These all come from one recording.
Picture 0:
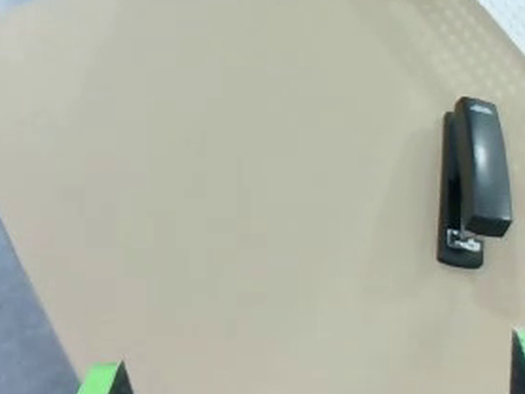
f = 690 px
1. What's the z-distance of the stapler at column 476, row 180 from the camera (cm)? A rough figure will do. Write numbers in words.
forty-three centimetres
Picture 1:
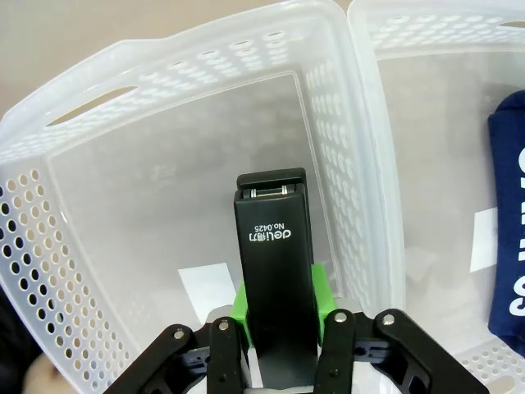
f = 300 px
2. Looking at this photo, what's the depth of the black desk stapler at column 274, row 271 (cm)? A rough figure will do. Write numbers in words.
eleven centimetres
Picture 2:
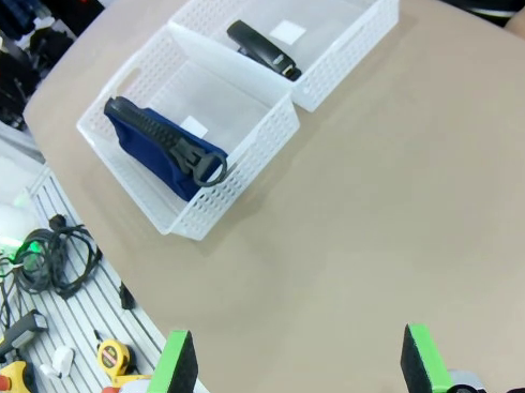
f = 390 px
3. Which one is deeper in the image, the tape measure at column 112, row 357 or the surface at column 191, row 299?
the tape measure at column 112, row 357
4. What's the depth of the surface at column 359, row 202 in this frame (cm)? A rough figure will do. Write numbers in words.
forty-two centimetres
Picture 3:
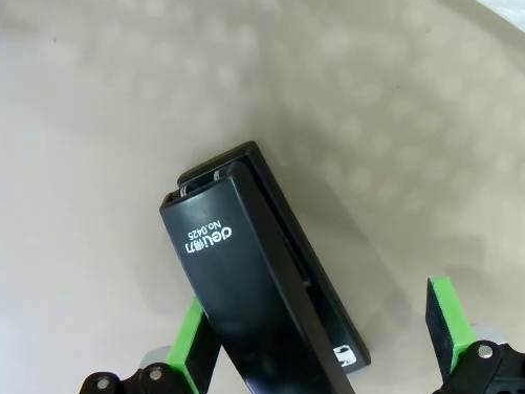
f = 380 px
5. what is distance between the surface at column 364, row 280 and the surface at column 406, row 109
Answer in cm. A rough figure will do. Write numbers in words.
seven centimetres
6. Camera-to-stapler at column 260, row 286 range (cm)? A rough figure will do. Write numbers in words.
eleven centimetres
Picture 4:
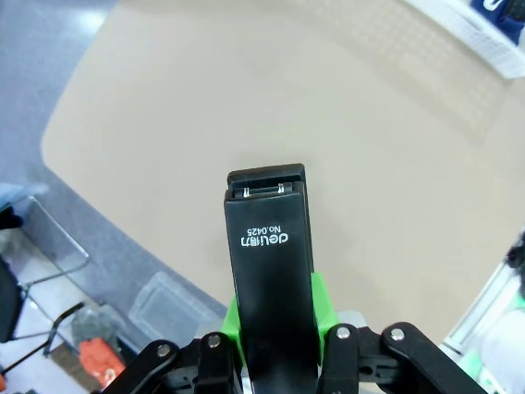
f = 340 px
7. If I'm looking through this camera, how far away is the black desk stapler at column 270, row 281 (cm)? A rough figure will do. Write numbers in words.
twelve centimetres
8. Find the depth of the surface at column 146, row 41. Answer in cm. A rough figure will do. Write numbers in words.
thirty-seven centimetres
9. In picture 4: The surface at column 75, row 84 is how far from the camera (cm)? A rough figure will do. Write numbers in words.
thirty-nine centimetres
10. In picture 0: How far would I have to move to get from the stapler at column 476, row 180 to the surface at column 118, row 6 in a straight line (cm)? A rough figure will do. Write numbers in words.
thirty centimetres
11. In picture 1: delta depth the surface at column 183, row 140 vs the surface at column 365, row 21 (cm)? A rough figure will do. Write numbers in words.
nine centimetres
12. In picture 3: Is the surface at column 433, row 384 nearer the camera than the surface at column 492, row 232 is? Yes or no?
no
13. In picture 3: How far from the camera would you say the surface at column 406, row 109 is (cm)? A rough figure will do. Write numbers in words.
twelve centimetres
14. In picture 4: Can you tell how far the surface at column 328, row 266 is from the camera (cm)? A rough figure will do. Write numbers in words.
thirty-seven centimetres
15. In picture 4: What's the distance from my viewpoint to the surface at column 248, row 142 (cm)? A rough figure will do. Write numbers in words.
thirty-seven centimetres
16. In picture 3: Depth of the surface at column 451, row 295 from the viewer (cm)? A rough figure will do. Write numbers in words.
twelve centimetres
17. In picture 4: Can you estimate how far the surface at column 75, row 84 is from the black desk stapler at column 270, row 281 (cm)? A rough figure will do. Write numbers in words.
forty-one centimetres
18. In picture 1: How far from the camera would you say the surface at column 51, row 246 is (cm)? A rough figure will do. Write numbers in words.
seventeen centimetres
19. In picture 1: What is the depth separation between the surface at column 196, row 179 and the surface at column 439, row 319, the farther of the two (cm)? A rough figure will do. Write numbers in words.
three centimetres
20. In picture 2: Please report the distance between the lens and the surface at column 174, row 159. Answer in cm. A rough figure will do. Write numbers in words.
forty-three centimetres
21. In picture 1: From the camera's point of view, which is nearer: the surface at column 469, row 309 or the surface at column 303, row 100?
the surface at column 303, row 100
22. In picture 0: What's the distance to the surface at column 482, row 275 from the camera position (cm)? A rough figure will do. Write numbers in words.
forty-six centimetres
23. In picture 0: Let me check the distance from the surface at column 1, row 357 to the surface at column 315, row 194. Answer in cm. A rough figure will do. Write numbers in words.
ninety-nine centimetres
